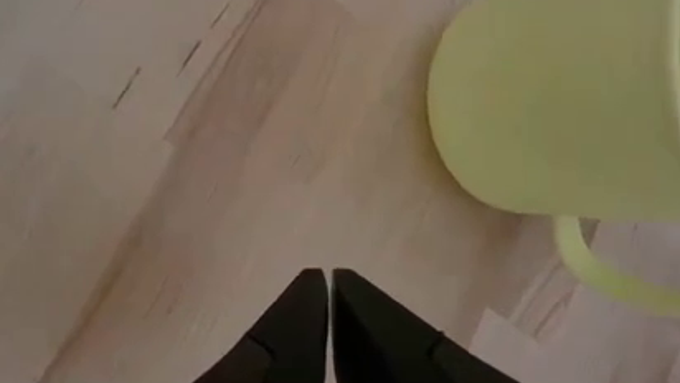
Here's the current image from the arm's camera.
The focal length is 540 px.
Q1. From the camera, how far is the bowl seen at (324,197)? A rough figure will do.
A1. The camera can't see the bowl from here.

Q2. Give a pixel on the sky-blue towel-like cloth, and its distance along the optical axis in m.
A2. I can't find the sky-blue towel-like cloth in this picture.

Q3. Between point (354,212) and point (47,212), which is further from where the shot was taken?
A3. Point (354,212).

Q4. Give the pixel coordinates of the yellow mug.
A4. (598,89)

